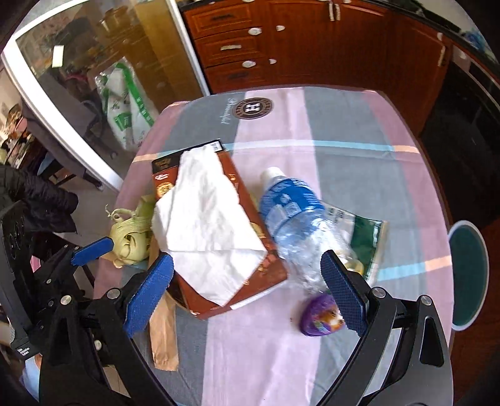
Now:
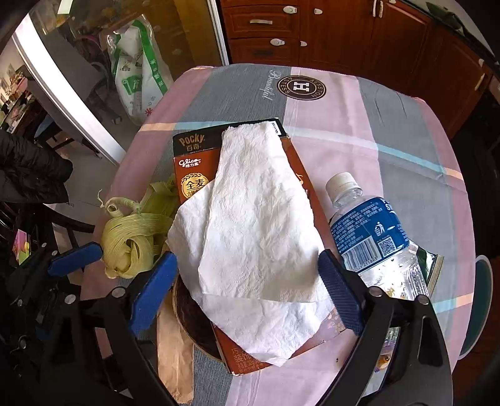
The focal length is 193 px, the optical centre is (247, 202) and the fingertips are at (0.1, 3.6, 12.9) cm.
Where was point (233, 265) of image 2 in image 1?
[186, 232]
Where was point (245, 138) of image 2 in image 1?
[193, 156]
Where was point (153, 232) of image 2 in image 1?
[145, 229]
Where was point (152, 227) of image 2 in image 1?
[143, 226]
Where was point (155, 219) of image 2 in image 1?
[145, 220]
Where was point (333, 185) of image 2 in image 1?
[264, 177]
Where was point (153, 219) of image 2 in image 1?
[144, 220]
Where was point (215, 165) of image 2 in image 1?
[176, 175]
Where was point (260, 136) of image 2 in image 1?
[202, 154]
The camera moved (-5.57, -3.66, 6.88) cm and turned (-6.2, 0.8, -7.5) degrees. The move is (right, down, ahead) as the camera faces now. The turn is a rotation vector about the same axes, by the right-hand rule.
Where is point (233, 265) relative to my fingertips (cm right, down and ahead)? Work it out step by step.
Match in image 1: (186, 232)
Lens distortion: small
Without the rotation = (186, 232) rotated by (6.2, -0.8, 7.5) degrees = (182, 203)
Disparity in y = 203 - 265 = -62 px
Pixels from centre = 203 - 202 = 1 px
Depth = (focal length * move down - pixels from centre * move ahead) / disparity = (193 * (-3.66) - 1 * 6.88) / (-62) = (-706.38 - 6.88) / (-62) = -713.26 / (-62) = 11.5 cm
Right of the camera ≈ -0.8 cm
Down from the camera ≈ 3.9 cm
Offset = (right, down, depth) - fingertips = (-0.8, 3.9, 11.5) - (0.1, 3.6, 12.9) = (-0.9, 0.3, -1.4) cm
Between the fingers? yes
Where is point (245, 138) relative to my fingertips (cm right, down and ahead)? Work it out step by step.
Match in image 1: (193, 156)
Lens distortion: too large to triangulate
Estimated depth ≈ 13.7 cm
Right of the camera ≈ -0.1 cm
Down from the camera ≈ -4.7 cm
Offset = (right, down, depth) - fingertips = (-0.1, -4.7, 13.7) - (0.1, 3.6, 12.9) = (-0.2, -8.3, 0.8) cm
Between the fingers? no
